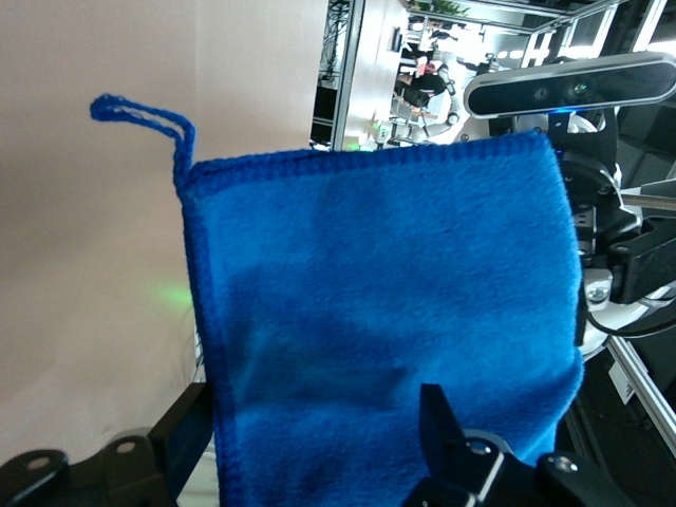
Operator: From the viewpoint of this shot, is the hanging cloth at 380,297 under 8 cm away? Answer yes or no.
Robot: no
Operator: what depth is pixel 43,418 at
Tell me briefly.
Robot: 49.5 cm from the camera.
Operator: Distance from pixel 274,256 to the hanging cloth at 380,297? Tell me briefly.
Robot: Just about 4.2 cm.
